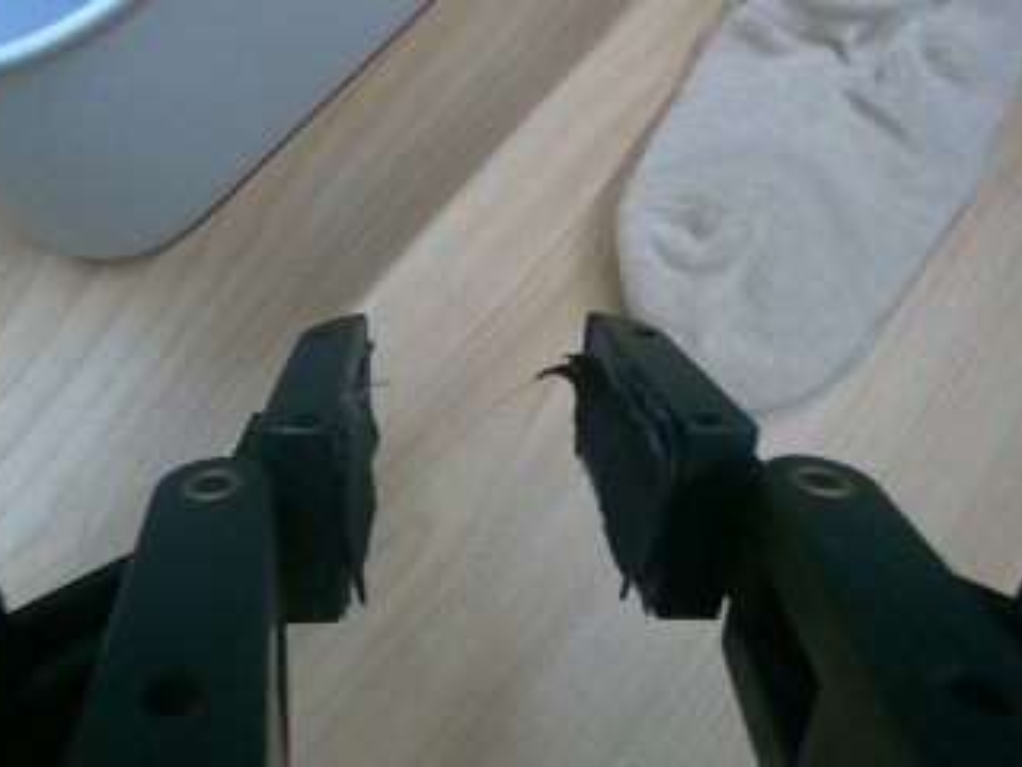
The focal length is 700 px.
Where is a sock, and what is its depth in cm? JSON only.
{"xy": [809, 167], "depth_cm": 19.9}
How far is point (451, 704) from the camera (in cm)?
15.6
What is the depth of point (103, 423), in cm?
16.7
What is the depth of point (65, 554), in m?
0.159
